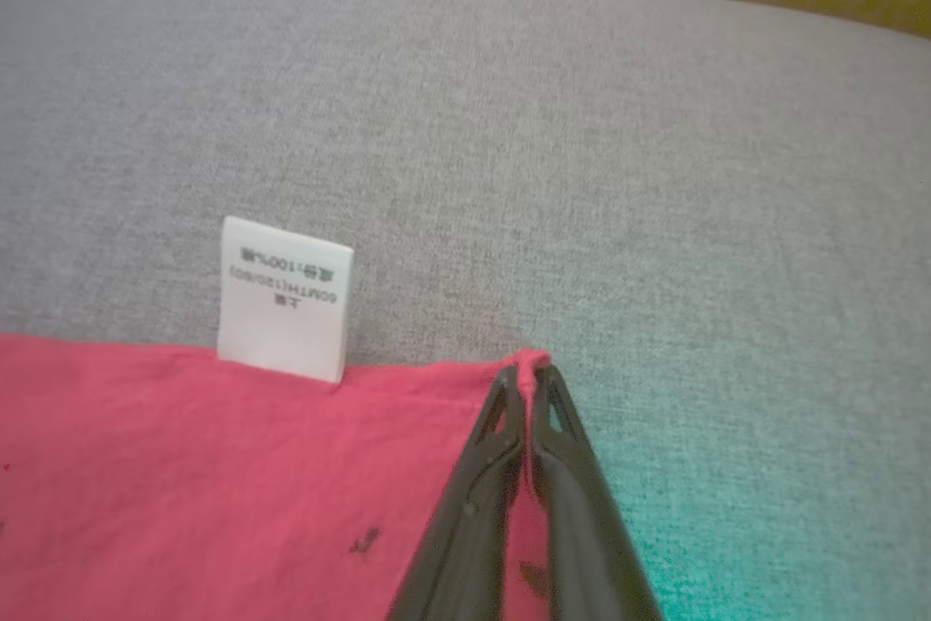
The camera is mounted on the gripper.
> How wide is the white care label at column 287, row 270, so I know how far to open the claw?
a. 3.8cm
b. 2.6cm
b.
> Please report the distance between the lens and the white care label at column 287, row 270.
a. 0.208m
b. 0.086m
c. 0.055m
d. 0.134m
b.
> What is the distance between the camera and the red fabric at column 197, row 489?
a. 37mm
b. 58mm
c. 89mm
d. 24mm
c.
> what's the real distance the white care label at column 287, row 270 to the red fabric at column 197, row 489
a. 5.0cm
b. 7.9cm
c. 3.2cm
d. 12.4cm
a.
